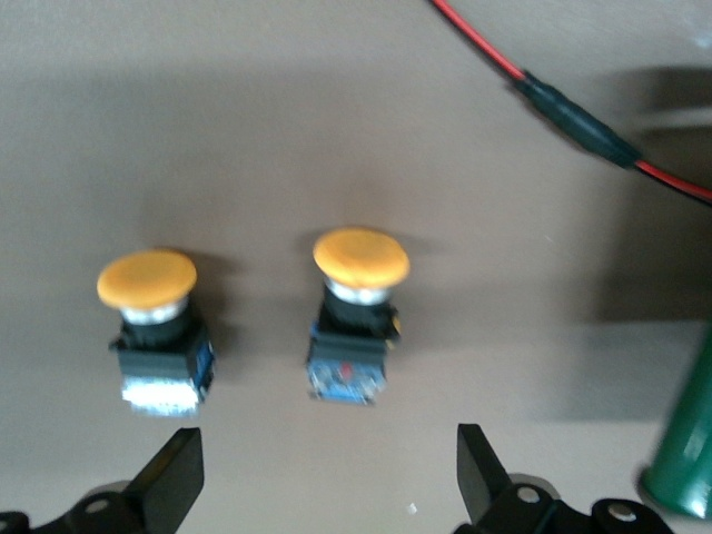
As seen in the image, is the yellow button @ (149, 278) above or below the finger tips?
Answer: The yellow button @ (149, 278) appears above the finger tips in the image.
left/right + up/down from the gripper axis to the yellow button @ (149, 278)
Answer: Move the gripper 3.1 inches left and 2.3 inches up.
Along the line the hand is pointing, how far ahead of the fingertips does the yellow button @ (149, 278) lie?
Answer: 0.9 inches or so.
